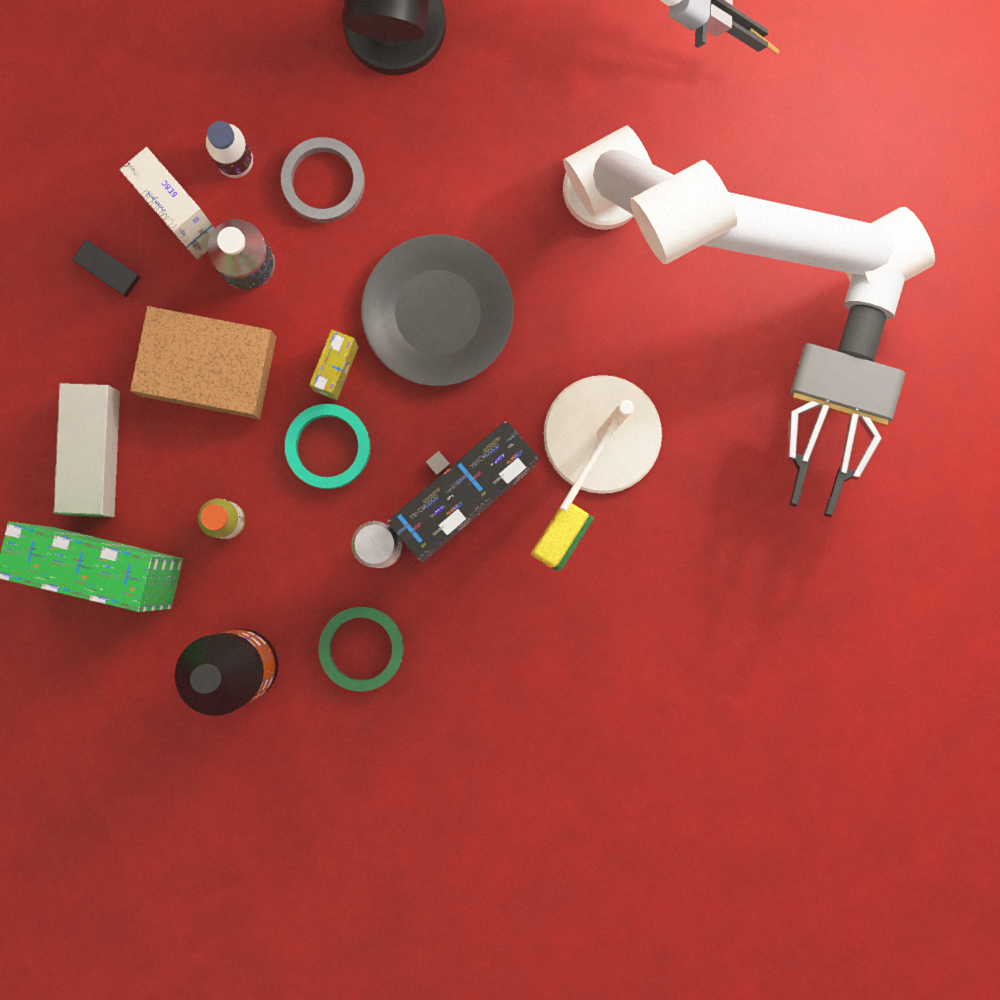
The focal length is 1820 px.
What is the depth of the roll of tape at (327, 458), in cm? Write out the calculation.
Real span ~ 10.2 cm
Endpoints: (327, 404), (327, 488)
Apparent span = 488 - 404 = 84 px
Depth = focal length * real span / apparent span = 1820 * 10.2 / 84 = 221.0 cm
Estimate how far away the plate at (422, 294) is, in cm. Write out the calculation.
Real span ~ 18.4 cm
Endpoints: (384, 256), (491, 363)
Apparent span = sqrt((491 - 384)**2 + (363 - 256)**2) = 151 px
Depth = focal length * real span / apparent span = 1820 * 18.4 / 151 = 221.8 cm
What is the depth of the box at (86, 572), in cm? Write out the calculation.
Real span ~ 6.6 cm
Endpoints: (81, 597), (95, 538)
Apparent span = sqrt((95 - 81)**2 + (597 - 538)**2) = 61 px
Depth = focal length * real span / apparent span = 1820 * 6.6 / 61 = 196.9 cm
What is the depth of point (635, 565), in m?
2.221
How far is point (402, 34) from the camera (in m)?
2.101
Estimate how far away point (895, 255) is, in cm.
205.5
